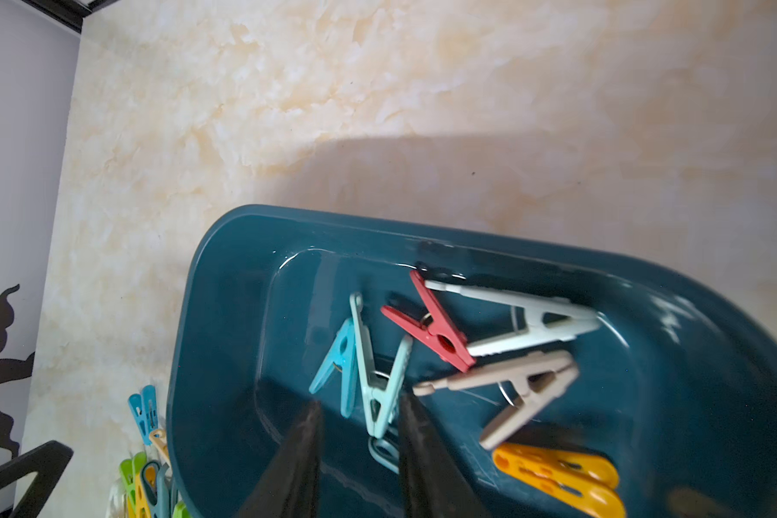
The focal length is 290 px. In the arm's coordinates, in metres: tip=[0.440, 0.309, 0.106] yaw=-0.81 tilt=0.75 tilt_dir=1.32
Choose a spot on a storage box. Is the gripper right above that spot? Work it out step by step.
Storage box: pixel (208, 287)
Going straight down, the gripper lands at: (428, 366)
Gap right in the picture ~ -0.124 m
Gap up in the picture ~ 0.042 m
Picture right, in the arm's axes = (cos(yaw), sin(yaw)) = (cos(-0.81), sin(-0.81)) = (0.689, -0.724)
Picture up, in the arm's axes = (-sin(yaw), cos(yaw)) = (0.724, 0.689)
Move = gap right * picture right + gap up * picture up = -0.124 * (0.689, -0.724) + 0.042 * (0.724, 0.689) = (-0.055, 0.119) m
Goal = tip + move = (0.440, 0.309) + (-0.055, 0.119) = (0.385, 0.428) m
Length of the move = sqrt((-0.055)**2 + 0.119**2) = 0.131 m
Lined up (within 0.02 m)? 0.131 >= 0.02, so no
